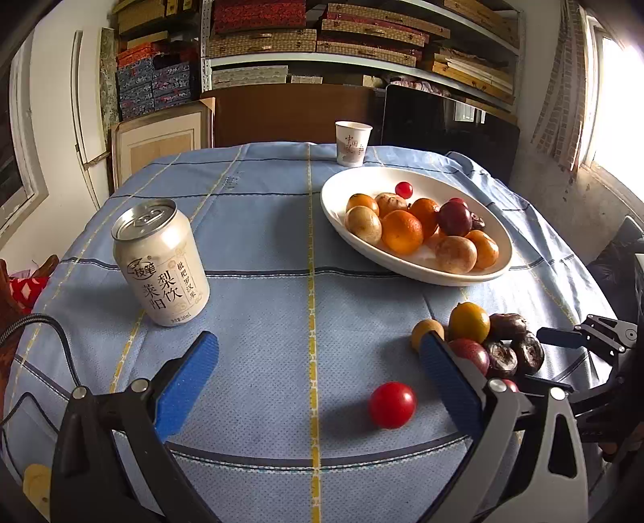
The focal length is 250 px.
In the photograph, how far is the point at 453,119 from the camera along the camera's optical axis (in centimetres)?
101.8

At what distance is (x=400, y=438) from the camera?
125 millimetres

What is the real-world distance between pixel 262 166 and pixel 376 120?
96.2 centimetres

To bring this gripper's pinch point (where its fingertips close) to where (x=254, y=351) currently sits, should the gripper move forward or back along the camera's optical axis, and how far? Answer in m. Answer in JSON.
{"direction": "forward", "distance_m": 0.040}

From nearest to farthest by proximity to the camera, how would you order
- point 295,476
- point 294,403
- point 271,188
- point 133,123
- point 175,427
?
1. point 175,427
2. point 295,476
3. point 294,403
4. point 271,188
5. point 133,123

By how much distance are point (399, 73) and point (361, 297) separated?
1.41 m

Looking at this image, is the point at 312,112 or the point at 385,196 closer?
the point at 385,196

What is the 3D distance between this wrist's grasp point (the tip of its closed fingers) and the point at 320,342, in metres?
0.05

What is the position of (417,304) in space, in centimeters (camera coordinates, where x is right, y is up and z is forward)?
(9.0, -3.6, 21.1)

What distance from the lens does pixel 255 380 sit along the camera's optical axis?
0.15 m

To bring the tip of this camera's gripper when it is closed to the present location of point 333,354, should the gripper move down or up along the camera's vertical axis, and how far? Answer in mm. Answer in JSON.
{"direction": "down", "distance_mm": 30}

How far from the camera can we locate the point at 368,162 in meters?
0.49

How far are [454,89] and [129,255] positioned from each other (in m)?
1.69

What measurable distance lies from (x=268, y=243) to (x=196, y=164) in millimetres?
333

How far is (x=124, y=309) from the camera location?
0.592 ft

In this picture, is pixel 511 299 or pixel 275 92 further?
pixel 275 92

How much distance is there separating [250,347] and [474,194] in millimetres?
497

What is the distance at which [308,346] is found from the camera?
177 mm

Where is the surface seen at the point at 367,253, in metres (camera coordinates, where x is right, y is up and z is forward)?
(0.044, 0.011, 0.218)

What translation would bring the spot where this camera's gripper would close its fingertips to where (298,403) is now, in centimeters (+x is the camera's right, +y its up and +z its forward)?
(-1.3, -5.6, 1.4)

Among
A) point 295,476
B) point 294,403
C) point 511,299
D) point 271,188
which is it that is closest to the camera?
point 295,476

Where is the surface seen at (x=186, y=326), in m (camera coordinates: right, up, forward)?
(-0.108, -0.050, 0.179)

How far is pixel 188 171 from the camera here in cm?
41.9

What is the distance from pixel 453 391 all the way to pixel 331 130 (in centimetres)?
128.8

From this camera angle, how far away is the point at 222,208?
1.031 ft

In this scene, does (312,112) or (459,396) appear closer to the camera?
(459,396)

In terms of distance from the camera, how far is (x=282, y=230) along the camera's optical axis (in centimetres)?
28.2
